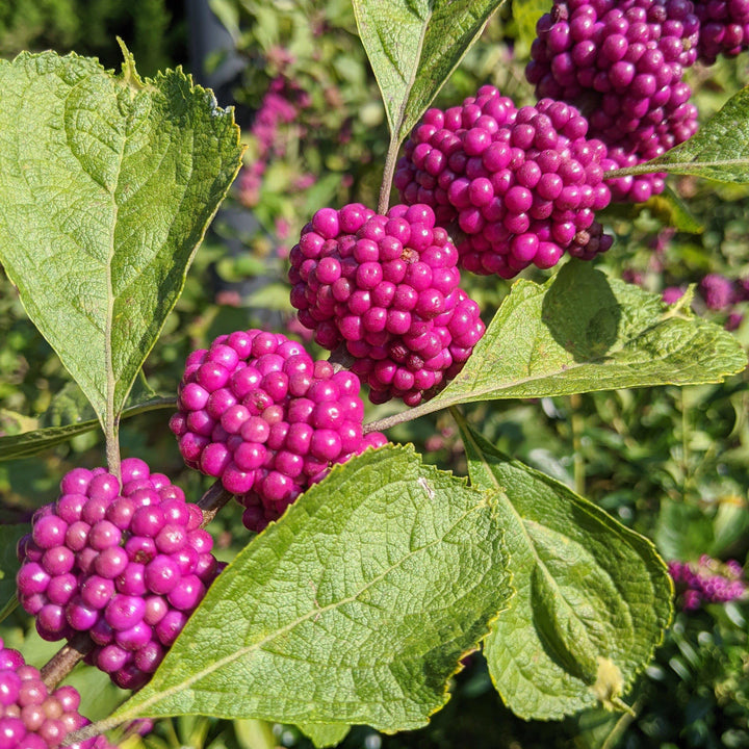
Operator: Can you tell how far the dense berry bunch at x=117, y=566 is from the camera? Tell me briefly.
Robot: Depth: 6.3 in.
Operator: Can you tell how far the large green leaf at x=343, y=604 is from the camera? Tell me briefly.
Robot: Depth: 6.4 in.
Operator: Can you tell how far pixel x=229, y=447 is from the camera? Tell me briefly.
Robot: Depth: 7.0 in.
